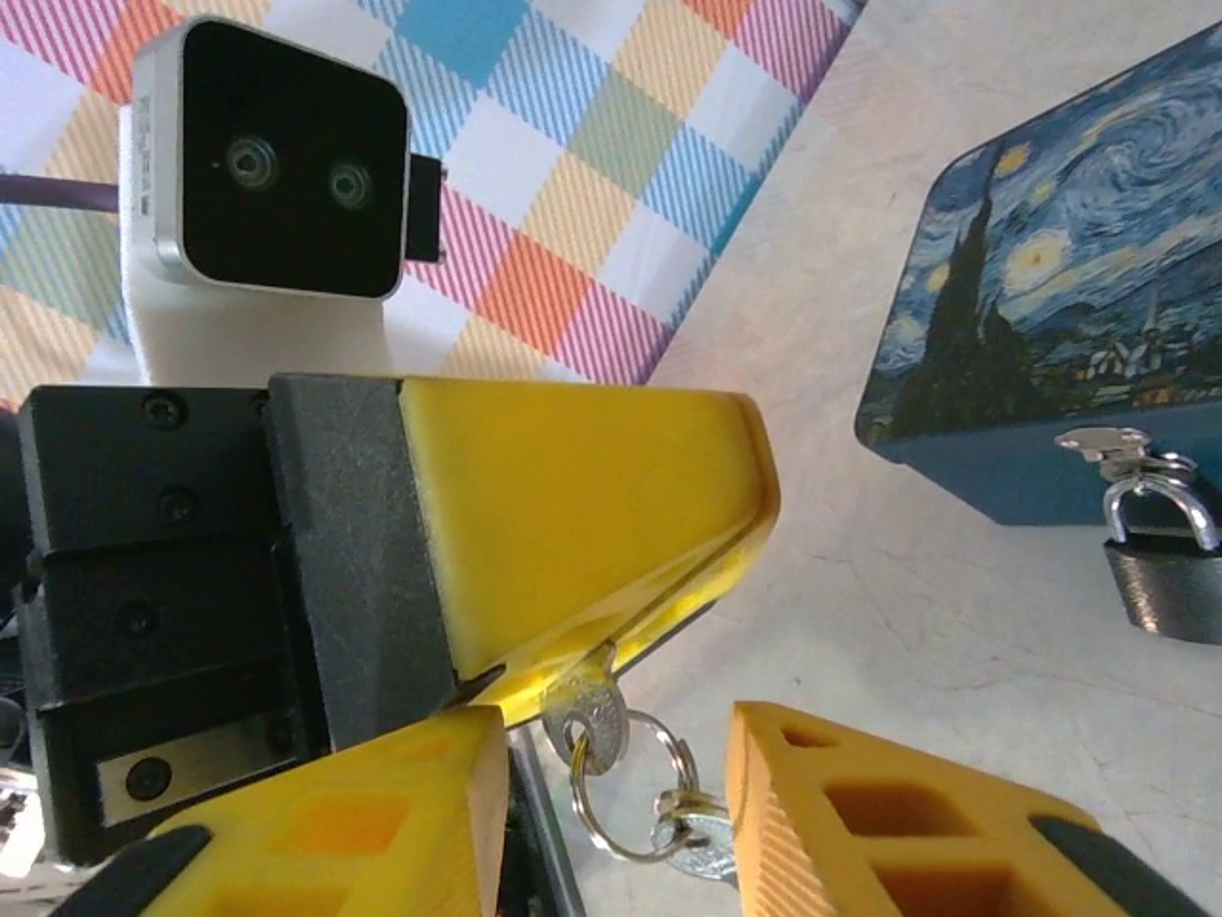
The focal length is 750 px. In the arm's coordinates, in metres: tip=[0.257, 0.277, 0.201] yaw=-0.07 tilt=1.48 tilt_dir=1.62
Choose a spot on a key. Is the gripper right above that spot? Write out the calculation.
Key: pixel (587, 723)
Where the gripper would land: (614, 744)
Error right in the picture ≈ -0.009 m
Error up in the picture ≈ 0.008 m
Picture right, in the arm's axes = (cos(yaw), sin(yaw)) = (cos(-0.07), sin(-0.07)) = (0.998, -0.070)
Picture up, in the arm's axes = (-sin(yaw), cos(yaw)) = (0.070, 0.998)
Move = error right × picture right + error up × picture up = -0.009 × (0.998, -0.070) + 0.008 × (0.070, 0.998) = (-0.008, 0.009) m
Target = tip + move = (0.257, 0.277) + (-0.008, 0.009) = (0.249, 0.286) m
Distance to move = √((-0.008)² + 0.009²) = 0.012 m
Lined up (within 0.02 m)? 0.012 < 0.02, so yes
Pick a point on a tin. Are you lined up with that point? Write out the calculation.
Tin: pixel (1032, 325)
Where the gripper would land: (614, 744)
Error right in the picture ≈ 0.065 m
Error up in the picture ≈ 0.148 m
Picture right, in the arm's axes = (cos(yaw), sin(yaw)) = (cos(-0.07), sin(-0.07)) = (0.998, -0.070)
Picture up, in the arm's axes = (-sin(yaw), cos(yaw)) = (0.070, 0.998)
Move = error right × picture right + error up × picture up = 0.065 × (0.998, -0.070) + 0.148 × (0.070, 0.998) = (0.075, 0.143) m
Target = tip + move = (0.257, 0.277) + (0.075, 0.143) = (0.332, 0.420) m
Distance to move = √(0.075² + 0.143²) = 0.161 m
Lined up (within 0.02 m)? 0.161 ≥ 0.02, so no
